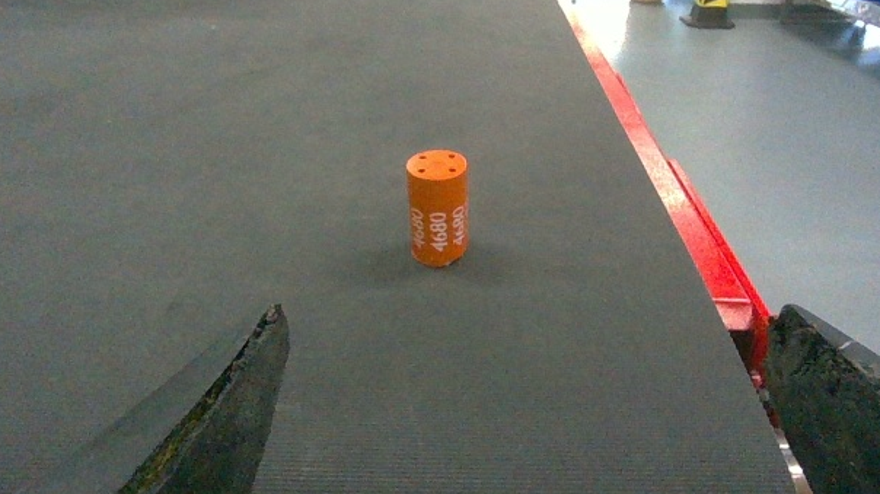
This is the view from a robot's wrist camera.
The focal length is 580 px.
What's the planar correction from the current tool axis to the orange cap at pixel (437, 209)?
left by 3.4 cm, down by 14.6 cm
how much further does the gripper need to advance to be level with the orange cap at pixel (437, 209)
27.8 cm
